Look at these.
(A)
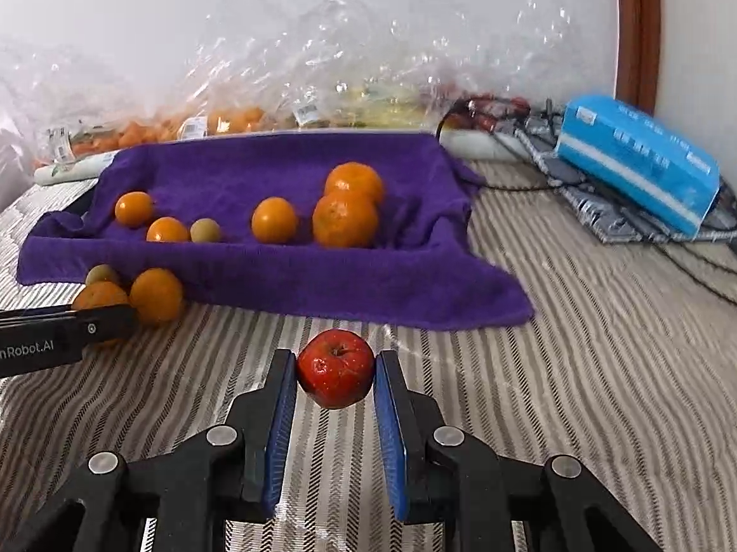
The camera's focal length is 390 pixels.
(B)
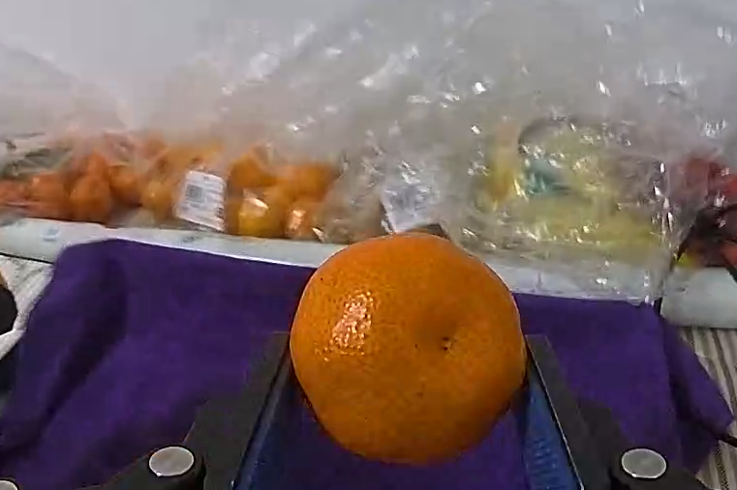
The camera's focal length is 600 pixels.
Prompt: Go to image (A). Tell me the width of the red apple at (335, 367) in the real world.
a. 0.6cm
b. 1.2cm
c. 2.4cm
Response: c

